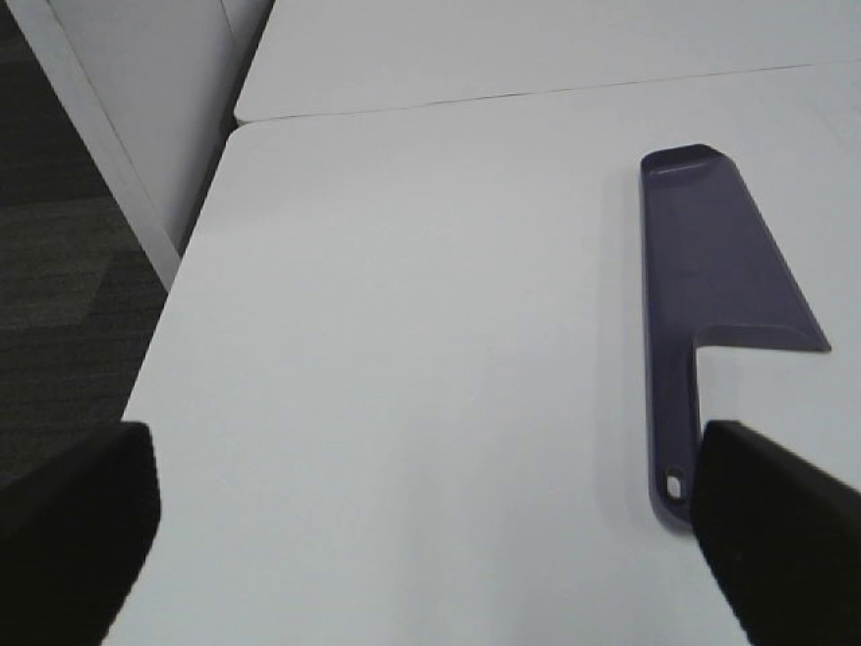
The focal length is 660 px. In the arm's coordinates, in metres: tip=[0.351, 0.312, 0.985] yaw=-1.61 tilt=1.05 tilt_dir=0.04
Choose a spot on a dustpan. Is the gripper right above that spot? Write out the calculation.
Dustpan: pixel (721, 269)
Spot straight below the gripper: below the image
Gap right in the image: about 0.187 m
Gap up in the image: about 0.273 m
Image right, in the arm's axes = (cos(yaw), sin(yaw)) = (cos(-1.61), sin(-1.61)) = (-0.039, -0.999)
Image up, in the arm's axes = (-sin(yaw), cos(yaw)) = (0.999, -0.039)
Move = gap right * image right + gap up * image up = 0.187 * (-0.039, -0.999) + 0.273 * (0.999, -0.039) = (0.265, -0.197) m
Goal = tip + move = (0.351, 0.312) + (0.265, -0.197) = (0.616, 0.115) m
Distance to move = sqrt(0.265^2 + (-0.197)^2) = 0.330 m
Lined up (within 0.02 m)? 0.330 >= 0.02, so no
